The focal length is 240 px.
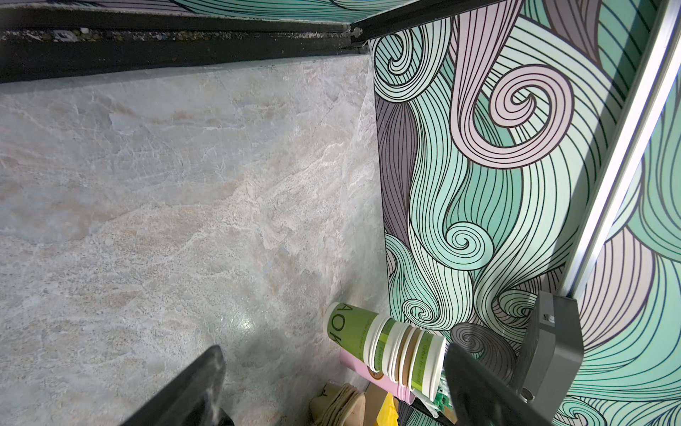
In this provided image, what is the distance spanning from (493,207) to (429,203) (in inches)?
5.17

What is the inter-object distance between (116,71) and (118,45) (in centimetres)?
4.6

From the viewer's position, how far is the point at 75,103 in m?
0.162

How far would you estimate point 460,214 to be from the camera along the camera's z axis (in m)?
0.556

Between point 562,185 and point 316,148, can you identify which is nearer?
point 316,148

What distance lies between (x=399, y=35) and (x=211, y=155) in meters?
0.423

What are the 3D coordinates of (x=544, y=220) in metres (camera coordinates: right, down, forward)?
(0.412, 0.003, 0.469)

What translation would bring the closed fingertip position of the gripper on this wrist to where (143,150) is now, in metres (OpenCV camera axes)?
(-0.157, -0.104, 0.102)

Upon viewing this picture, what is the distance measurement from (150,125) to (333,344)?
462 millimetres

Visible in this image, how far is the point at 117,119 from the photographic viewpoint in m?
0.181

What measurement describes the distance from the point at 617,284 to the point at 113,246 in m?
0.756

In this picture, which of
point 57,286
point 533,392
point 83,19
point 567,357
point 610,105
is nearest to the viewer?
point 57,286

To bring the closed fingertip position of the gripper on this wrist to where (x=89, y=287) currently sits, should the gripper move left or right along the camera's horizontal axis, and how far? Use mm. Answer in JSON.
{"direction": "left", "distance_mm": 187}

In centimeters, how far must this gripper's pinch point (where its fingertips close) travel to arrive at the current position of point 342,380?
55.8

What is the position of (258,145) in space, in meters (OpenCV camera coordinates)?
(-0.092, -0.082, 0.284)

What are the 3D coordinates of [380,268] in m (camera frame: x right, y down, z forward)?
(0.121, 0.126, 0.651)

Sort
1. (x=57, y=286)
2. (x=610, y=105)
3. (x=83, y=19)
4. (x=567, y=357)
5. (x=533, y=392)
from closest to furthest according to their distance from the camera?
(x=57, y=286)
(x=83, y=19)
(x=610, y=105)
(x=567, y=357)
(x=533, y=392)

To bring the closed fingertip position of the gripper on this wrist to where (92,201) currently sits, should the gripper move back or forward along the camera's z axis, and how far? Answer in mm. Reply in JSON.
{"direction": "forward", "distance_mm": 82}

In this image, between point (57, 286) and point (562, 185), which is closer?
point (57, 286)

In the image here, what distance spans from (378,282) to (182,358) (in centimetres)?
49.9

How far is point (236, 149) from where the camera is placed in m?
0.262

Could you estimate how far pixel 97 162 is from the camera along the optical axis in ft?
0.575

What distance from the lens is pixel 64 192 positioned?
16.4cm

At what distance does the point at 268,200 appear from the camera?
0.309 meters

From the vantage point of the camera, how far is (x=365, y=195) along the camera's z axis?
1.714 feet

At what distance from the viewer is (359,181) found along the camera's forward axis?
492mm

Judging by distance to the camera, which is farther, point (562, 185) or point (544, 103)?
point (562, 185)
